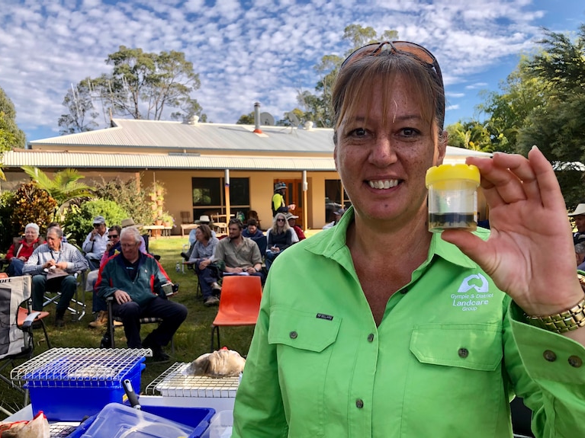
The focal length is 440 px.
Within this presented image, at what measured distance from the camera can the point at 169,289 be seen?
634 cm

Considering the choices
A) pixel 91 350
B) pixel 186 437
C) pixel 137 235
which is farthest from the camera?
pixel 137 235

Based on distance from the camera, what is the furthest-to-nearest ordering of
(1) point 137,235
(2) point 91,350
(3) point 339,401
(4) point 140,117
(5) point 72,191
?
(4) point 140,117 > (5) point 72,191 > (1) point 137,235 > (2) point 91,350 > (3) point 339,401

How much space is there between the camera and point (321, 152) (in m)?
23.0

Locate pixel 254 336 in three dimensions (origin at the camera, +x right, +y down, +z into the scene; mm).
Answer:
(-135, 416, 1557)

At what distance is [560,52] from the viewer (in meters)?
8.86

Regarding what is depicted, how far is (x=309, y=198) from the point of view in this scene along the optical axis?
24.1 m

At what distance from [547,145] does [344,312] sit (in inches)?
402

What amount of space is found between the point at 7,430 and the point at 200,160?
59.9 ft

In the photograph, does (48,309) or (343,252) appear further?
(48,309)

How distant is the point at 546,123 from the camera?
9.62 metres

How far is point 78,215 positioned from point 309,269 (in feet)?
47.5

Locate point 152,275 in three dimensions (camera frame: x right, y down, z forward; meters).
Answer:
(-2.04, 0.82, 6.39)

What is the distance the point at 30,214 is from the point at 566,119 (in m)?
15.0

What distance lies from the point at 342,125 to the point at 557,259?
28.4 inches

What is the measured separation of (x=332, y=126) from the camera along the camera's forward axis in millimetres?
1462

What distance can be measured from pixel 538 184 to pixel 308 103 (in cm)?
4641

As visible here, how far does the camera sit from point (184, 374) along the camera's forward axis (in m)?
3.33

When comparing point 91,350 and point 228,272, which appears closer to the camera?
point 91,350

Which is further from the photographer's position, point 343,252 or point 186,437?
point 186,437

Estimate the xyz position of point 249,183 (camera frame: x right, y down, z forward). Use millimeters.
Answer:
(-2301, -1860, 23293)

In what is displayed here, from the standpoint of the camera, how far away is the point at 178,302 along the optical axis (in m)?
8.90

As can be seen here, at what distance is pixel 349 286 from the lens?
1355 mm
